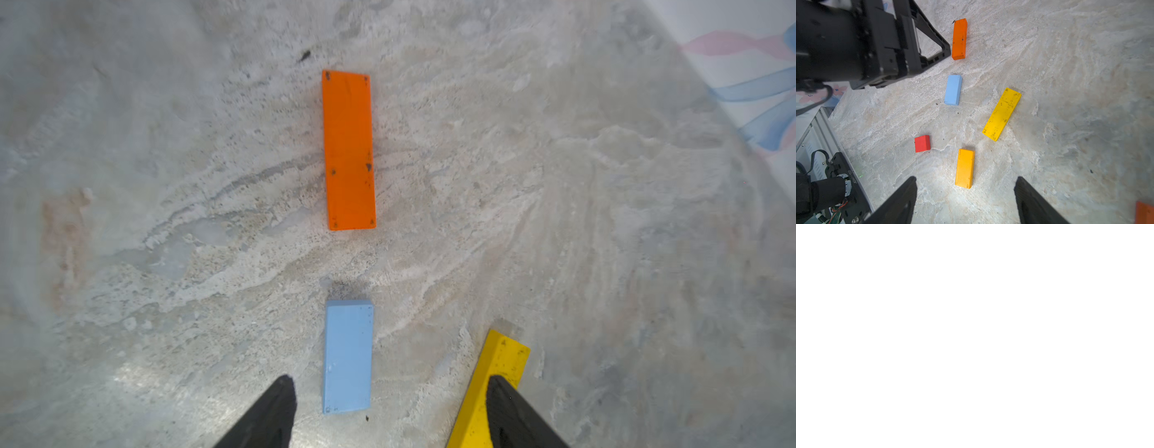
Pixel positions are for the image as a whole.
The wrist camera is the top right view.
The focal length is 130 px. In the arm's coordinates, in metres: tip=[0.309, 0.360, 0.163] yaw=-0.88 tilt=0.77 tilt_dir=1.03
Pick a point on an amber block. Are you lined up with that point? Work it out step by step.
Amber block: at (965, 168)
Where the gripper would land if lowered vertically: (992, 162)
Error right in the picture ≈ -0.047 m
Error up in the picture ≈ -0.009 m
Picture right, in the arm's axes = (cos(yaw), sin(yaw)) = (cos(-0.88), sin(-0.88)) = (0.637, -0.771)
Picture up, in the arm's axes = (-sin(yaw), cos(yaw)) = (0.771, 0.637)
Move = error right × picture right + error up × picture up = -0.047 × (0.637, -0.771) + (-0.009) × (0.771, 0.637) = (-0.037, 0.031) m
Target = tip + move = (0.309, 0.360) + (-0.037, 0.031) = (0.272, 0.391) m
Distance to move = √((-0.037)² + 0.031²) = 0.048 m
Lined up (within 0.02 m)? 0.048 ≥ 0.02, so no
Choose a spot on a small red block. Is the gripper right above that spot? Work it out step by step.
Small red block: at (922, 143)
Where the gripper would land if lowered vertically: (992, 162)
Error right in the picture ≈ -0.144 m
Error up in the picture ≈ 0.032 m
Picture right, in the arm's axes = (cos(yaw), sin(yaw)) = (cos(-0.88), sin(-0.88)) = (0.637, -0.771)
Picture up, in the arm's axes = (-sin(yaw), cos(yaw)) = (0.771, 0.637)
Move = error right × picture right + error up × picture up = -0.144 × (0.637, -0.771) + 0.032 × (0.771, 0.637) = (-0.067, 0.131) m
Target = tip + move = (0.309, 0.360) + (-0.067, 0.131) = (0.242, 0.491) m
Distance to move = √((-0.067)² + 0.131²) = 0.147 m
Lined up (within 0.02 m)? 0.147 ≥ 0.02, so no
